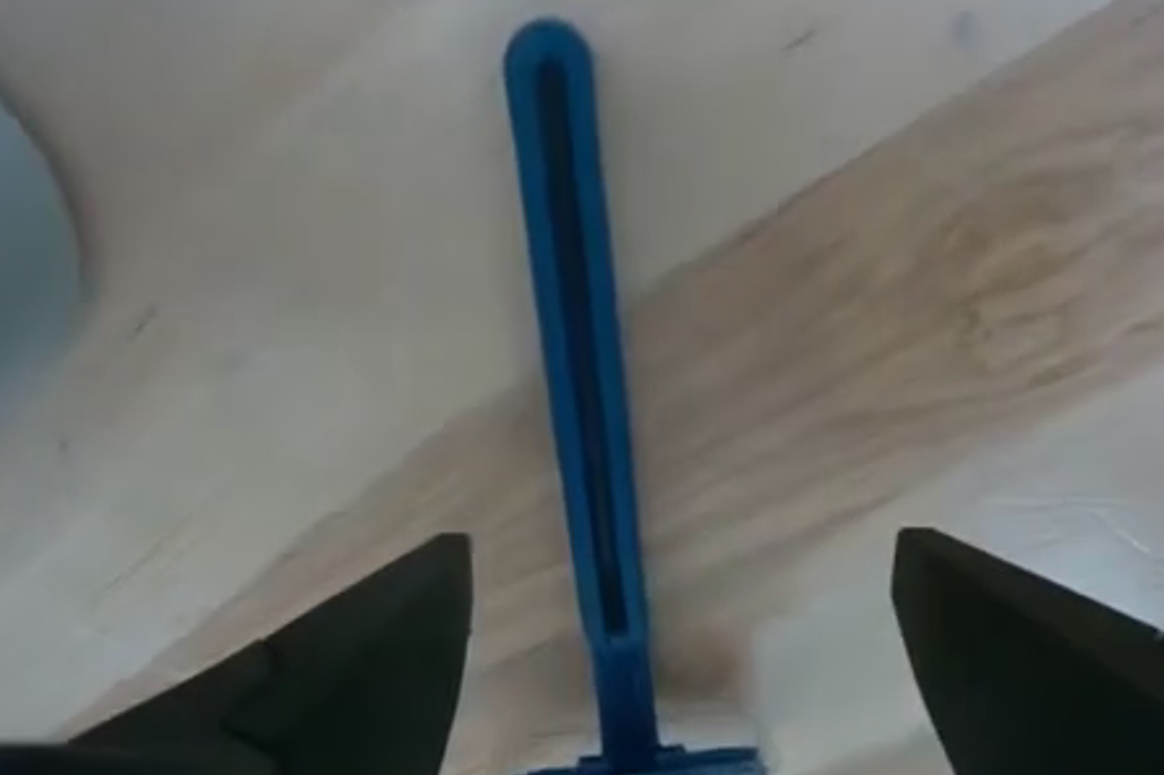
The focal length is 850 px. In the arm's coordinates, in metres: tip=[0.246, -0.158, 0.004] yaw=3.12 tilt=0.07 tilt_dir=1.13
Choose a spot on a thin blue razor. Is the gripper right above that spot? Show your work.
Thin blue razor: pixel (578, 374)
Going straight down, the gripper lands at: (688, 489)
Gap right in the image ≈ -0.015 m
Gap up in the image ≈ 0.020 m
Image right, in the arm's axes = (cos(yaw), sin(yaw)) = (cos(3.12), sin(3.12)) = (-1.000, 0.022)
Image up, in the arm's axes = (-sin(yaw), cos(yaw)) = (-0.022, -1.000)
Move = gap right × image right + gap up × image up = -0.015 × (-1.000, 0.022) + 0.020 × (-0.022, -1.000) = (0.015, -0.020) m
New position = tip + move = (0.246, -0.158) + (0.015, -0.020) = (0.261, -0.178) m
Length of the move = √(0.015² + (-0.020)²) = 0.025 m
Lined up (within 0.02 m)? 0.025 ≥ 0.02, so no
